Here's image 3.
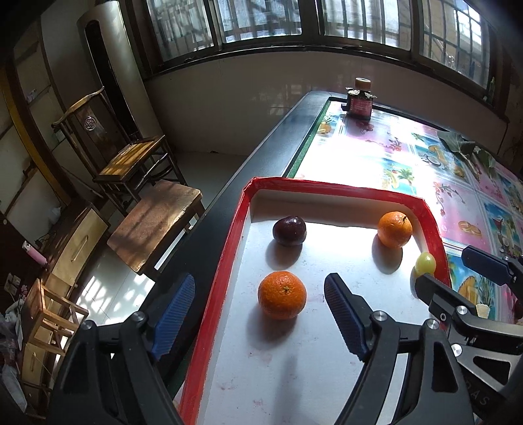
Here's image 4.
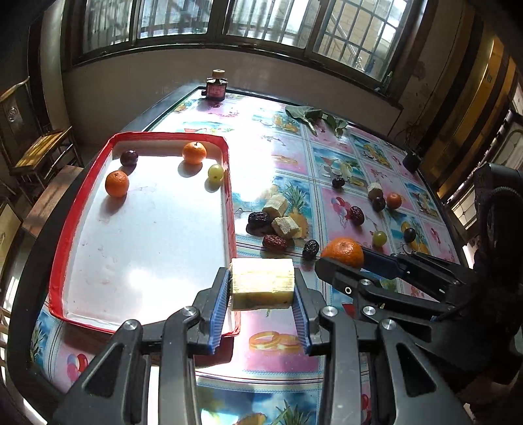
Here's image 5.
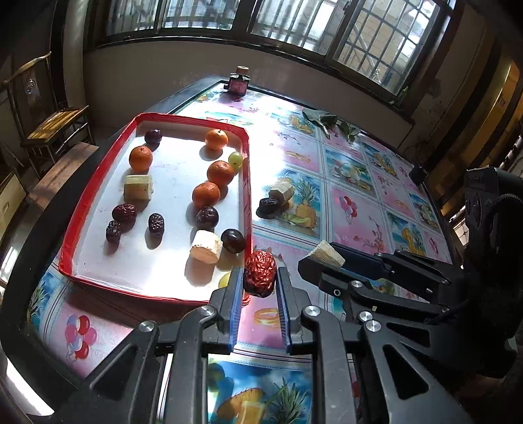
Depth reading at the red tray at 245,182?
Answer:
0.272 m
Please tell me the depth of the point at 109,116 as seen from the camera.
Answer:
1.264 m
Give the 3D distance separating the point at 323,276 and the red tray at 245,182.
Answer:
0.179 m
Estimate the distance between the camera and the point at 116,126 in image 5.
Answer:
1.364 m
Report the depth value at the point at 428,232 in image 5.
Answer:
0.383 m
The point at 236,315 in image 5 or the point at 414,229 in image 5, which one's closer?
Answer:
the point at 236,315 in image 5
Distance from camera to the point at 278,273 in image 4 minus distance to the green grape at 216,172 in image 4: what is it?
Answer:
-0.168 m
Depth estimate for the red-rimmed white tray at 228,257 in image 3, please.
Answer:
0.163 m
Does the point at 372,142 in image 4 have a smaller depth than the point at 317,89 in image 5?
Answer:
yes
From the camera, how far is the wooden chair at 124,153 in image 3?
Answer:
1.073 m
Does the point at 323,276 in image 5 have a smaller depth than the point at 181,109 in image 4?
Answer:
yes
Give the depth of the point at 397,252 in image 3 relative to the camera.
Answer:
0.168 m
